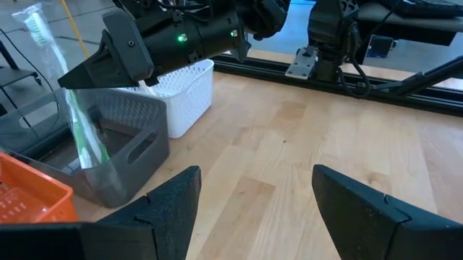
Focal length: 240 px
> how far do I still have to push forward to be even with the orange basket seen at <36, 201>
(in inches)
approximately 6 inches
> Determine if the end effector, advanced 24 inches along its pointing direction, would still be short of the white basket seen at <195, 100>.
nope
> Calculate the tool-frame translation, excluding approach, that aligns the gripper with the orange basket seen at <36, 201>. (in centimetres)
26 centimetres left; 13 centimetres down
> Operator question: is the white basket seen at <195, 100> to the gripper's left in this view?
yep
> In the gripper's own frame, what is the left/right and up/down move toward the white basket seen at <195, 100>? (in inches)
3 inches left; 1 inch down
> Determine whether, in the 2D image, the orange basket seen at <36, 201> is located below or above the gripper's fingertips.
below
